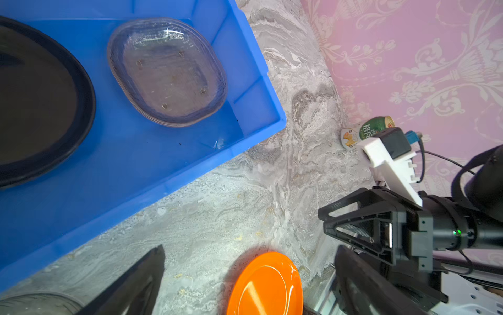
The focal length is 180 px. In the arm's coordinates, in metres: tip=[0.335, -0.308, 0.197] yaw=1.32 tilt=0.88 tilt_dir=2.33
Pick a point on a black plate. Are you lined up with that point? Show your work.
Black plate: at (48, 100)
Going straight down, the gripper lands at: (176, 224)
Error right in the image: about -0.135 m
Error up in the image: about 0.117 m
Image right, in the arm's axes = (cos(yaw), sin(yaw)) = (cos(1.32), sin(1.32)) = (0.248, 0.969)
Image up, in the arm's axes = (-sin(yaw), cos(yaw)) = (-0.969, 0.248)
Move = error right * image right + error up * image up = -0.135 * (0.248, 0.969) + 0.117 * (-0.969, 0.248) = (-0.147, -0.102) m
New position = tip + move = (0.335, -0.308) + (-0.147, -0.102) = (0.188, -0.410) m
Distance to move = sqrt((-0.147)^2 + (-0.102)^2) = 0.179 m
Lined up (within 0.02 m)? 0.179 >= 0.02, so no
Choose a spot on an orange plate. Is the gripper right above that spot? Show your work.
Orange plate: at (268, 288)
Going straight down, the gripper lands at: (176, 224)
Error right in the image: about 0.155 m
Error up in the image: about -0.104 m
Image right, in the arm's axes = (cos(yaw), sin(yaw)) = (cos(1.32), sin(1.32)) = (0.248, 0.969)
Image up, in the arm's axes = (-sin(yaw), cos(yaw)) = (-0.969, 0.248)
Move = error right * image right + error up * image up = 0.155 * (0.248, 0.969) + (-0.104) * (-0.969, 0.248) = (0.139, 0.124) m
New position = tip + move = (0.335, -0.308) + (0.139, 0.124) = (0.474, -0.184) m
Distance to move = sqrt(0.139^2 + 0.124^2) = 0.186 m
Lined up (within 0.02 m)? 0.186 >= 0.02, so no
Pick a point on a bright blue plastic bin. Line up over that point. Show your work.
Bright blue plastic bin: at (135, 160)
Going straight down, the gripper lands at: (176, 224)
Error right in the image: about -0.058 m
Error up in the image: about 0.076 m
Image right, in the arm's axes = (cos(yaw), sin(yaw)) = (cos(1.32), sin(1.32)) = (0.248, 0.969)
Image up, in the arm's axes = (-sin(yaw), cos(yaw)) = (-0.969, 0.248)
Move = error right * image right + error up * image up = -0.058 * (0.248, 0.969) + 0.076 * (-0.969, 0.248) = (-0.088, -0.037) m
New position = tip + move = (0.335, -0.308) + (-0.088, -0.037) = (0.247, -0.345) m
Distance to move = sqrt((-0.088)^2 + (-0.037)^2) = 0.095 m
Lined up to begin with (within 0.02 m)? 0.095 >= 0.02, so no
